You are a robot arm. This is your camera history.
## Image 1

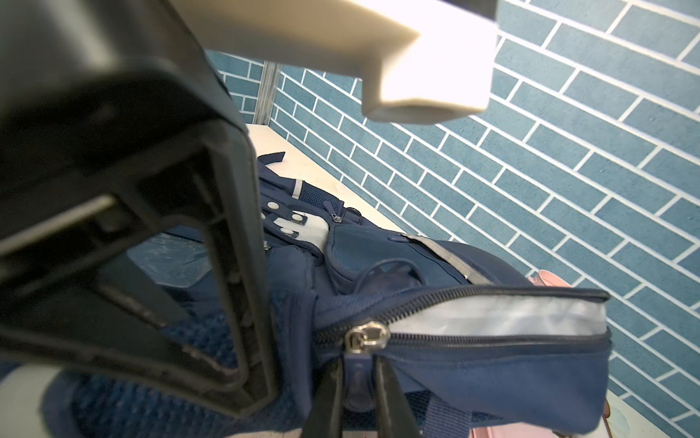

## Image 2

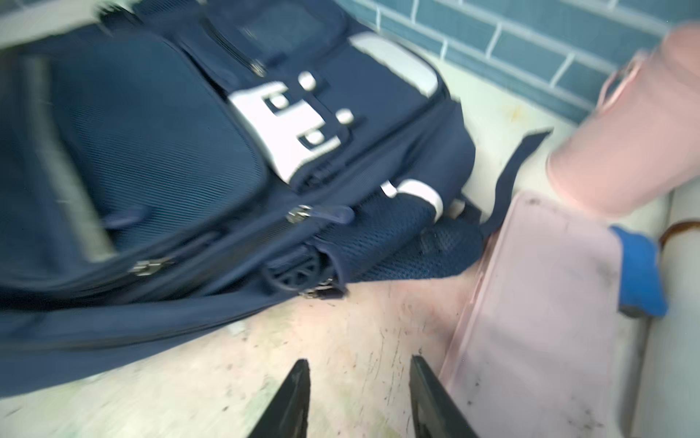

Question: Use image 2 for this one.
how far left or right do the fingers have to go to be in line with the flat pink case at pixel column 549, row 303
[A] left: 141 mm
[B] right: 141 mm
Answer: B

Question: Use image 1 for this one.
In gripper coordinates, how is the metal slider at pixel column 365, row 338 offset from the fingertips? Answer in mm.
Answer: right: 5 mm, then up: 14 mm, then forward: 2 mm

